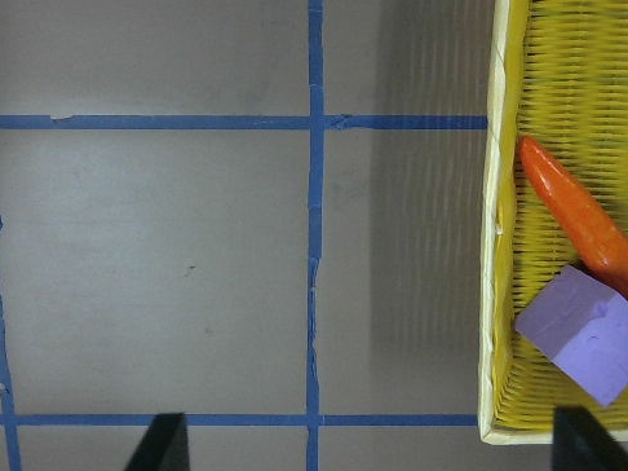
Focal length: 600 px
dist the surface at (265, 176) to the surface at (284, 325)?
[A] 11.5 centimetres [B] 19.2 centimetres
[A]
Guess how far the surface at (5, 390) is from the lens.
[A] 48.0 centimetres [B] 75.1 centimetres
[A]
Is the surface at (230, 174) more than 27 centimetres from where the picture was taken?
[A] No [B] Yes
[B]
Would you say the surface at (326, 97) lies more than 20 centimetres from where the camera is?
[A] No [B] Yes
[B]
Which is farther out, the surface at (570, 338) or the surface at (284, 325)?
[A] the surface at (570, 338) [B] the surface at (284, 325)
[B]
